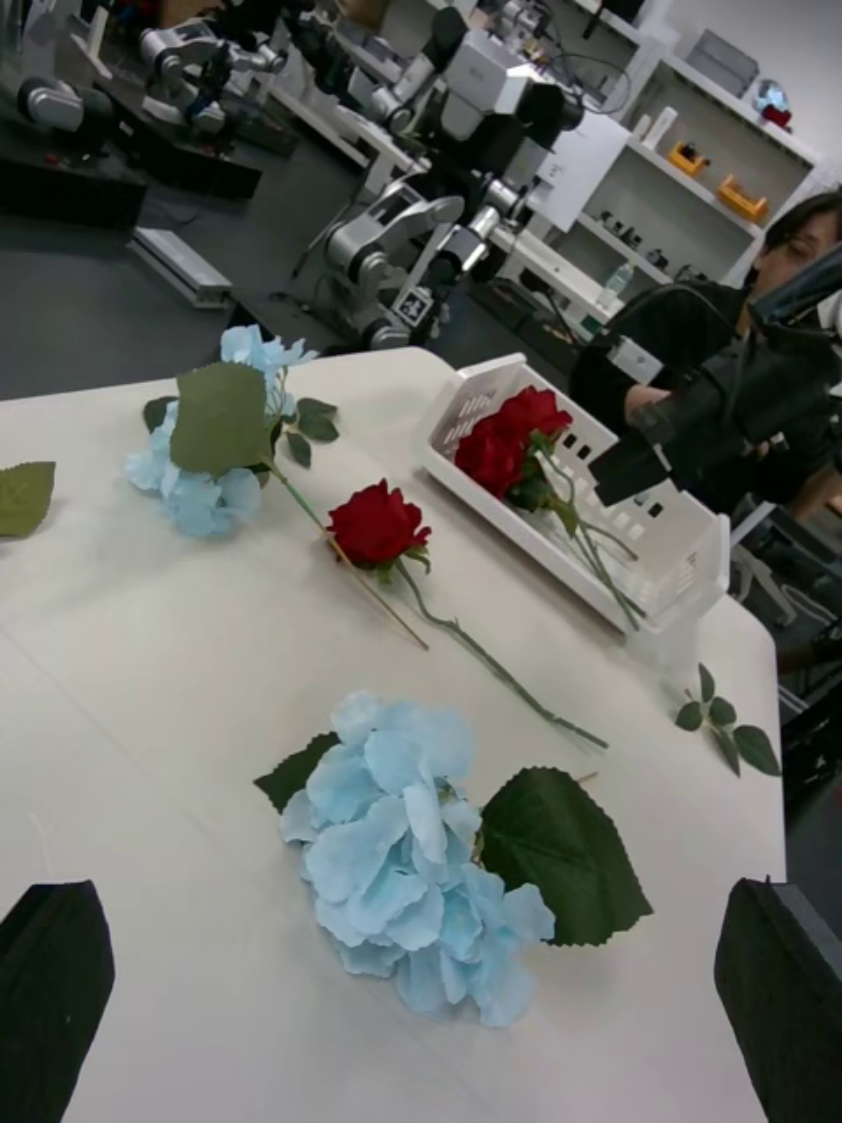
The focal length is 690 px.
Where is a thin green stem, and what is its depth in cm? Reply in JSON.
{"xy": [402, 567], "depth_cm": 63.2}
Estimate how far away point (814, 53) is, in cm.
441.3
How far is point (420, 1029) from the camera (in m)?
0.343
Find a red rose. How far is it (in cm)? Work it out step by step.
Pixel: (376, 523)
Opposite edges: (339, 543), (417, 507)
Apparent size = √((417 − 339)² + (543 − 507)²) = 86 px
Actual size ≈ 7.4 cm
Depth = focal length × actual size ÷ apparent size = 690 × 7.4 ÷ 86 = 59.4 cm
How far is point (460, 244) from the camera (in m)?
2.088
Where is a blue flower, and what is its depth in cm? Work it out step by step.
Pixel: (386, 832)
Opposite edges: (316, 910), (473, 840)
Apparent size = √((473 − 316)² + (910 − 840)²) = 172 px
Actual size ≈ 8.7 cm
Depth = focal length × actual size ÷ apparent size = 690 × 8.7 ÷ 172 = 34.9 cm
